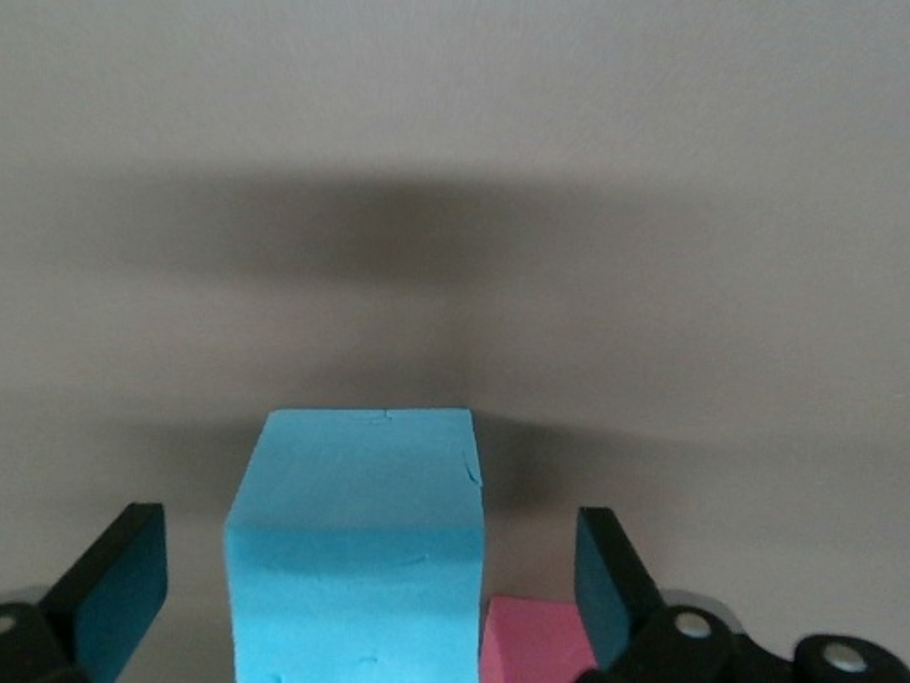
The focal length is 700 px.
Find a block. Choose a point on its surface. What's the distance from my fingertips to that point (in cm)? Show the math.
Where the fingertips would meet: at (373, 523), depth ≈ 16.4 cm
Block: at (353, 534), depth ≈ 15.9 cm
Ahead = object depth - fingertip depth = 15.9 - 16.4 = -0.5 cm
Right of the fingertips ≈ -0.4 cm
Down from the fingertips ≈ 0.1 cm
Straight-line distance = √(ahead² + right² + down²) = √((-0.5)² + (-0.4)² + 0.1²) = 0.6 cm
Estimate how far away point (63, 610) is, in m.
0.113
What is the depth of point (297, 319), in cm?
20.7
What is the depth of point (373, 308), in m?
0.207
